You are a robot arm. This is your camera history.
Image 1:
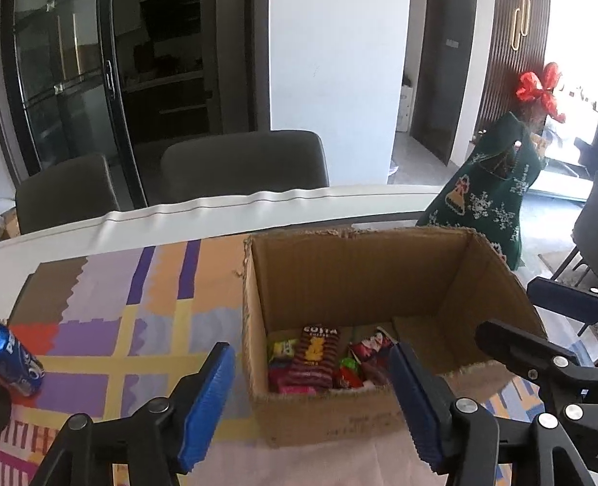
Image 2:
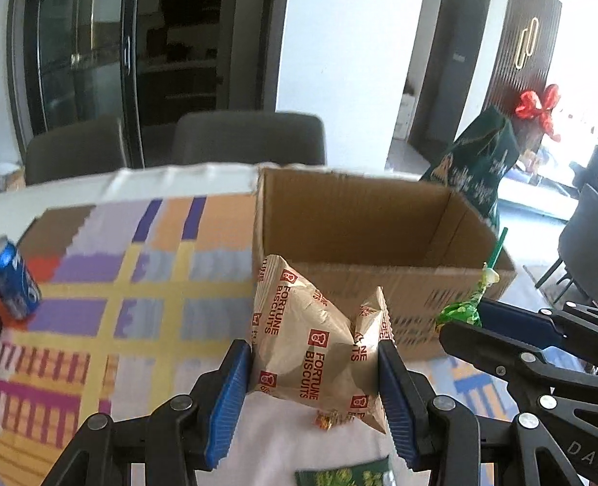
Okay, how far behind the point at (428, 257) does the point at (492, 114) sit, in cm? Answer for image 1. The gap is 170.5 centimeters.
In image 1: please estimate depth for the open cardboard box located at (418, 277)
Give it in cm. Depth: 30.4 centimeters.
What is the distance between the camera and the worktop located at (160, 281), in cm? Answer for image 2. Looks like 36.7 centimeters.
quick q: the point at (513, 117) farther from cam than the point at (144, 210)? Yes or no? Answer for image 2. yes
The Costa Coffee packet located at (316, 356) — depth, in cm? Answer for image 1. Looks like 28.4 centimeters.
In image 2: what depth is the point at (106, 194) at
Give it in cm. The point at (106, 194) sits about 54.0 centimeters away.
